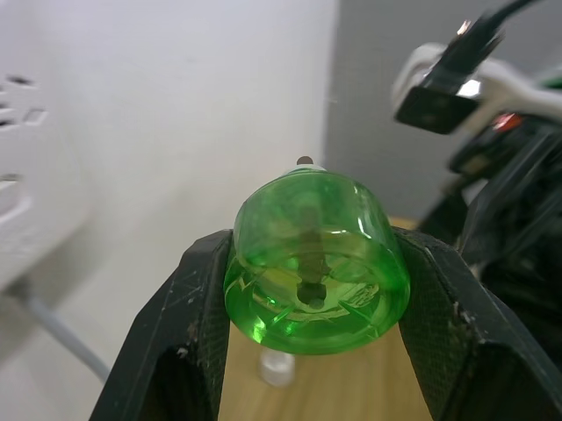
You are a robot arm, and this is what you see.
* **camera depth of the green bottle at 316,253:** 0.07 meters
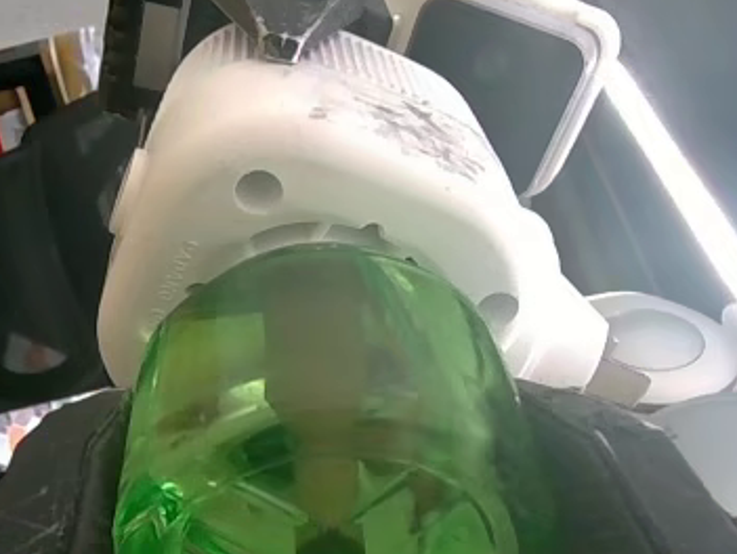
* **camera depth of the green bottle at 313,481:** 0.08 meters
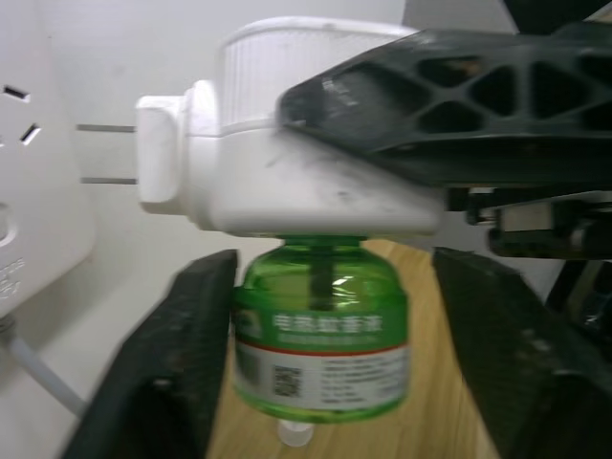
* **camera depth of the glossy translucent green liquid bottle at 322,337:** 0.08 meters
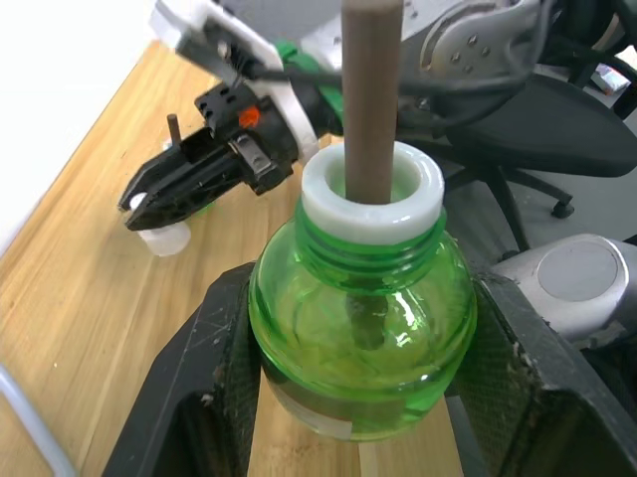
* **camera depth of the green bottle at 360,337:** 0.06 meters
